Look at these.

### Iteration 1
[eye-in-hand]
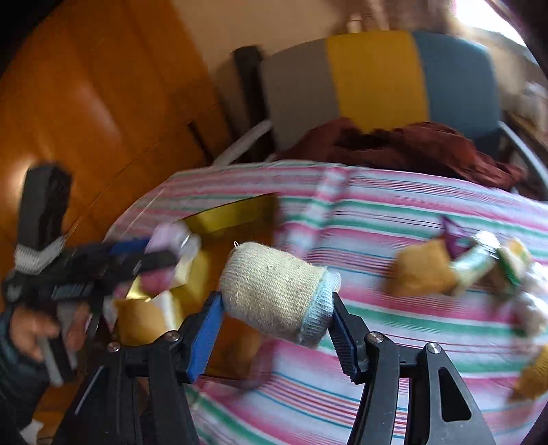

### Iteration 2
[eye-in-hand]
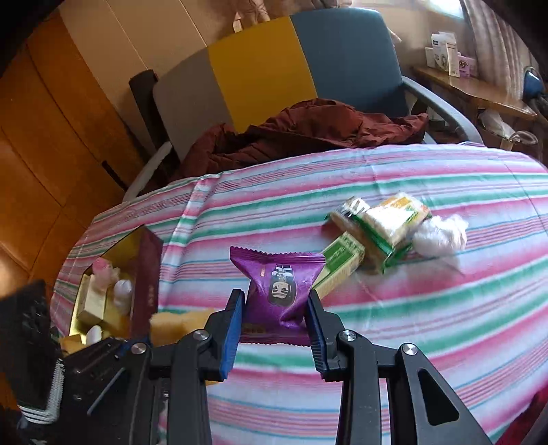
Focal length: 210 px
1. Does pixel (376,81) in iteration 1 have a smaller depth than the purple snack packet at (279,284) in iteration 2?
No.
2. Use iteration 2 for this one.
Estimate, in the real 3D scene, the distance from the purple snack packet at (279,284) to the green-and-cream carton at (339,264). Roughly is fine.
4 inches.
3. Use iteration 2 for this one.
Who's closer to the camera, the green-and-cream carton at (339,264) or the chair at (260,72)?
The green-and-cream carton.
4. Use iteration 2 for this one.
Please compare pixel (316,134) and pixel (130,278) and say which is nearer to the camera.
Pixel (130,278).
